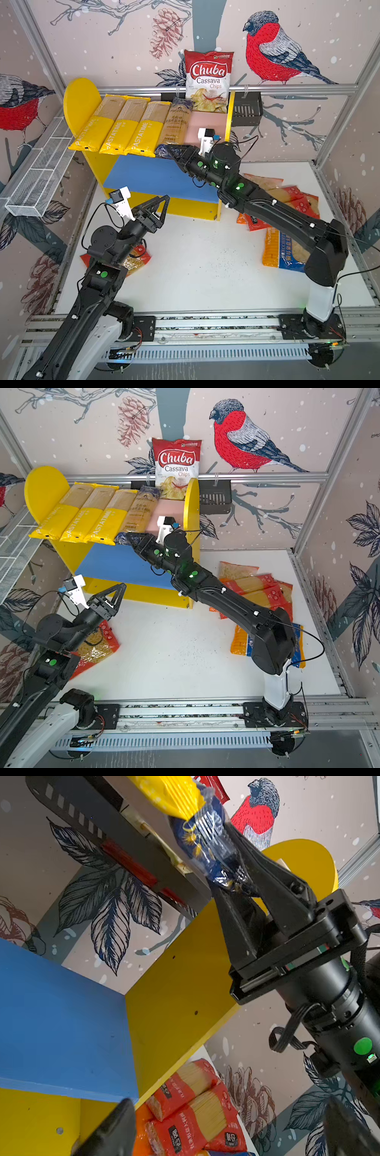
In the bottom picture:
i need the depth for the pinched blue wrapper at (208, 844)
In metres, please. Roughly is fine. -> 0.14m
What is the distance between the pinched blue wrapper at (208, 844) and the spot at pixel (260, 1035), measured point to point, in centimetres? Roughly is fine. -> 84cm
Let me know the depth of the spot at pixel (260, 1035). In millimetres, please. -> 883mm
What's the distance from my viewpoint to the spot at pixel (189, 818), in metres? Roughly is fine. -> 0.13m
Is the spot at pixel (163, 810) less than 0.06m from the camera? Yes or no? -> No
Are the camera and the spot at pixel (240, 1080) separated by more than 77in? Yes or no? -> No
